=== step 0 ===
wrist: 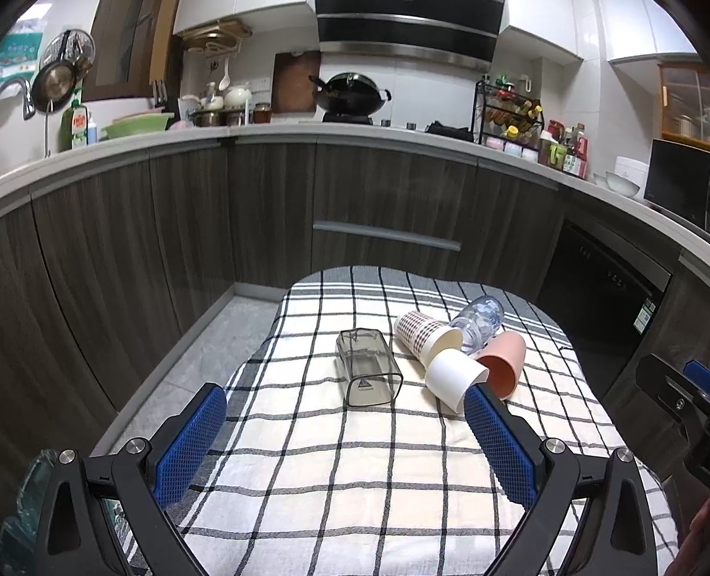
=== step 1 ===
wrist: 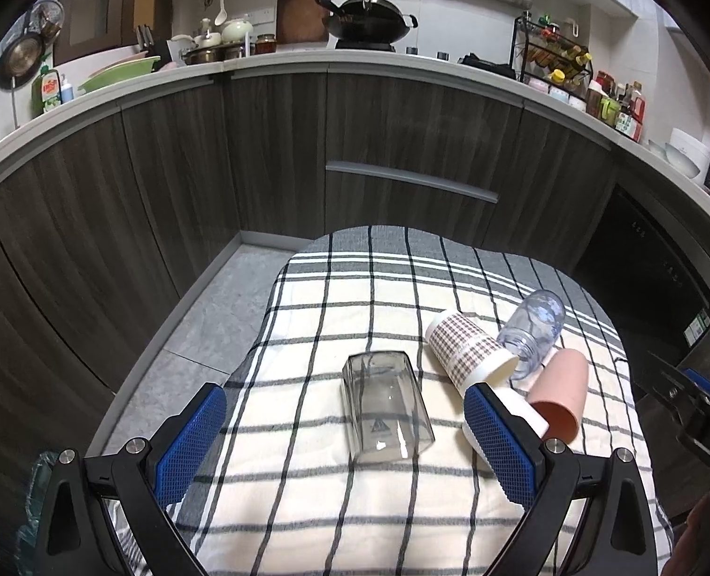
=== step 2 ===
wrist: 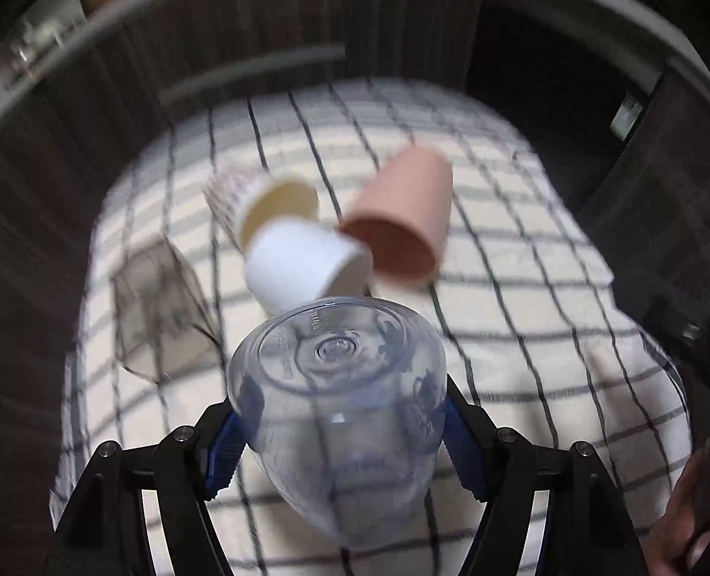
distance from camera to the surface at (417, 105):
0.353 metres
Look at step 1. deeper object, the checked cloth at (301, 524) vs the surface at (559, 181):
the surface at (559, 181)
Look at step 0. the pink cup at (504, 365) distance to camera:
0.340 metres
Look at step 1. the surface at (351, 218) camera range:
1.038 metres
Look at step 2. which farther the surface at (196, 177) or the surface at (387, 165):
the surface at (196, 177)
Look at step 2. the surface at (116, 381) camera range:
0.183 metres
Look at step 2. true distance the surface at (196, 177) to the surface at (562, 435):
0.454 metres
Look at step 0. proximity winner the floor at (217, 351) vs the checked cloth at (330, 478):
the checked cloth
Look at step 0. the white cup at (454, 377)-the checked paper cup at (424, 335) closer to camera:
the white cup
